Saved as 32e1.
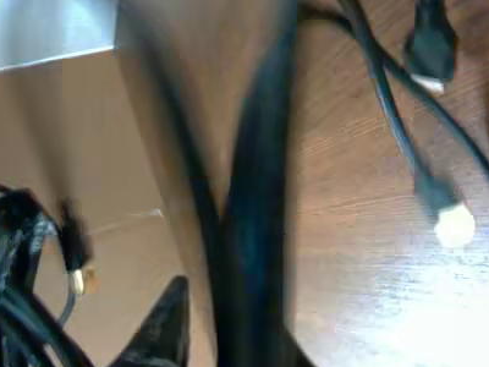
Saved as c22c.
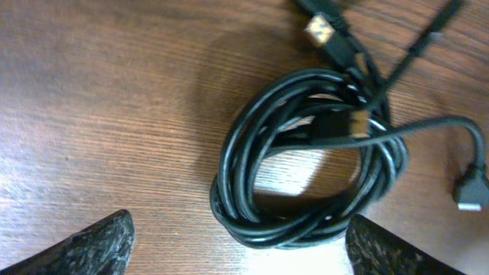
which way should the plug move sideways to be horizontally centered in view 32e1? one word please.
Left
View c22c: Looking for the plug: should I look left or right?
Right
